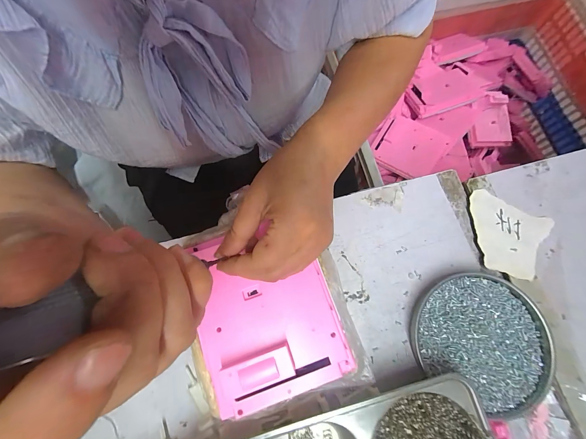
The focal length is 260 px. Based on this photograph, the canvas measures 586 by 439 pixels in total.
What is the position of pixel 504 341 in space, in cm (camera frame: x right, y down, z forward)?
(22.7, 13.1, 28.4)

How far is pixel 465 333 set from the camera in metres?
0.286

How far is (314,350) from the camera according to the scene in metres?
0.239

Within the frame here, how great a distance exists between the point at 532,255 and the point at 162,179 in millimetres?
480

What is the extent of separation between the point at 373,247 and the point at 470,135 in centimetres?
63.9

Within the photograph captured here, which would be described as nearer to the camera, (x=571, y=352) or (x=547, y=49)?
(x=571, y=352)

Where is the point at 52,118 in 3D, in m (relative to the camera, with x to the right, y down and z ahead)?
(-0.178, -0.075, 0.196)

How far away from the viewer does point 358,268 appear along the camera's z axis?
1.028 feet

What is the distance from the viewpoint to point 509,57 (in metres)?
0.887

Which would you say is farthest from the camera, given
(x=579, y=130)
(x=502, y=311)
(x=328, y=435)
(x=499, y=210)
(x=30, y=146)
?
(x=579, y=130)

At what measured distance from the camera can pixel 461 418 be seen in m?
0.240

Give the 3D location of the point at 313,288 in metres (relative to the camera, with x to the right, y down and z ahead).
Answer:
(0.019, 0.065, 0.248)

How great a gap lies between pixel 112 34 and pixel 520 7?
1478mm

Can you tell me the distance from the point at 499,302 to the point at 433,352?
0.092 metres

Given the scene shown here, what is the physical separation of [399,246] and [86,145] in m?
0.335

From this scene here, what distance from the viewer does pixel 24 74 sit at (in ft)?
0.555

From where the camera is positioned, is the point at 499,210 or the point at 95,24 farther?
the point at 499,210

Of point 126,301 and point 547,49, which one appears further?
point 547,49

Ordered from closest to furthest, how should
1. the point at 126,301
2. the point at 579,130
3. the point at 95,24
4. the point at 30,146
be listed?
the point at 126,301 → the point at 95,24 → the point at 30,146 → the point at 579,130

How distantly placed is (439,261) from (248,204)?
0.801ft

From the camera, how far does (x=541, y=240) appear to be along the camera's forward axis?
31.4 centimetres

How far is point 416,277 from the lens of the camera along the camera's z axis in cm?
31.1

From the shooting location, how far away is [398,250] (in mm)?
320
